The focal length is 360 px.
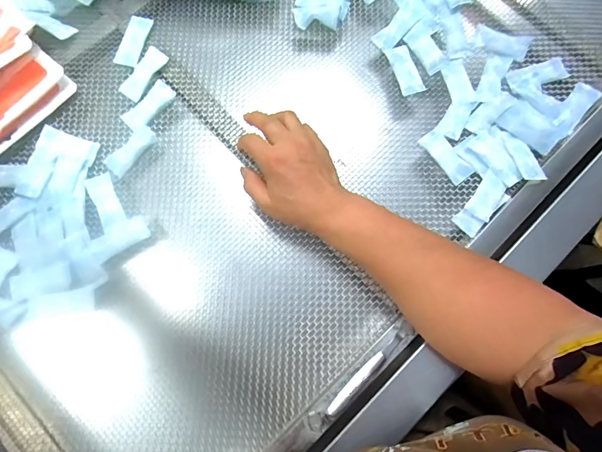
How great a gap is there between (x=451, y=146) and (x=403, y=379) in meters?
0.267

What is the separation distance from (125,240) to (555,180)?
0.491 metres

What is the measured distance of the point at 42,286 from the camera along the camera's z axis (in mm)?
402

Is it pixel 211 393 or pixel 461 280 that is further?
pixel 211 393

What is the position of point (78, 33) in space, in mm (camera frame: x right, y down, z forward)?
(-282, -245, 461)

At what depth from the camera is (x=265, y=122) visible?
0.395 meters

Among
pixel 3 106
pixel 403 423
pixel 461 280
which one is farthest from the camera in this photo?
pixel 3 106

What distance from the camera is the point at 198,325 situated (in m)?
0.401

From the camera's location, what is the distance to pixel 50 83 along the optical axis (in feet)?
1.424

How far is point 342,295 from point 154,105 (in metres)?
0.319

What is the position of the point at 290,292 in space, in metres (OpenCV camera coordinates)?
(-0.011, 0.073, 0.398)

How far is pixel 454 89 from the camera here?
441 millimetres

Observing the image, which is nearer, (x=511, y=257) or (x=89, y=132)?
(x=511, y=257)

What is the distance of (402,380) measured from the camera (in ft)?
1.215

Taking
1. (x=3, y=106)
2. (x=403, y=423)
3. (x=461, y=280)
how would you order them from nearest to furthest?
(x=461, y=280), (x=403, y=423), (x=3, y=106)

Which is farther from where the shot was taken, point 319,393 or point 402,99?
point 402,99

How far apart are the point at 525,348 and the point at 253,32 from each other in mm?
458

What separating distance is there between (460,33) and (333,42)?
6.40 inches

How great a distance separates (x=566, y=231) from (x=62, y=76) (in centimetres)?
60.1

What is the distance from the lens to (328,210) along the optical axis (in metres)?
0.363

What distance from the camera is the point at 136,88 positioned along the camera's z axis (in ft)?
1.467

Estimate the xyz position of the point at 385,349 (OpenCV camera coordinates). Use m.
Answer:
(0.084, 0.124, 0.363)

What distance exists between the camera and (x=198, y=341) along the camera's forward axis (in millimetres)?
397
